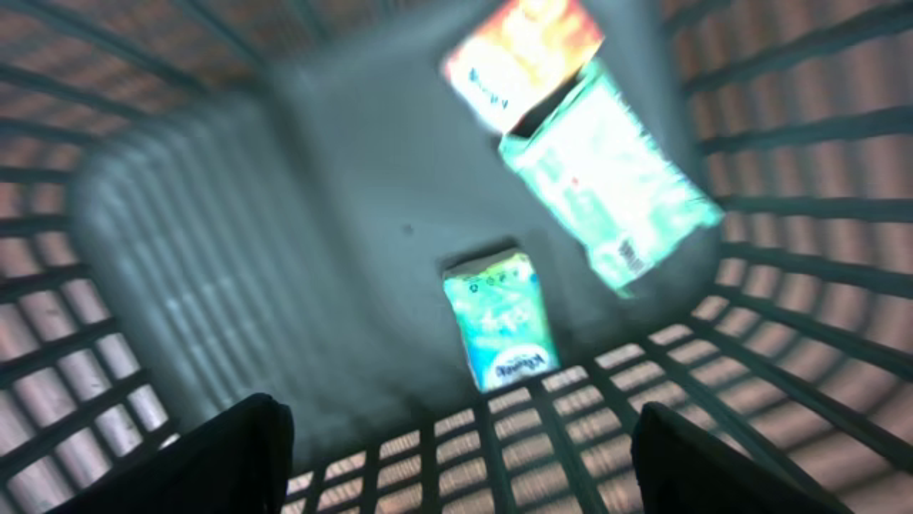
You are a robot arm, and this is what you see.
(1) How much does the wrist need to advance for the fingertips to be even with the mint packet at (x=616, y=192)?
Solution: Roughly 18.2 centimeters.
(2) Give the straight-line distance between the basket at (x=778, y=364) and the tool tip.
Solution: Roughly 20.0 centimeters.
(3) Side of the mint packet at (x=616, y=192) with respect to the end effector: left or right?
Solution: Right.
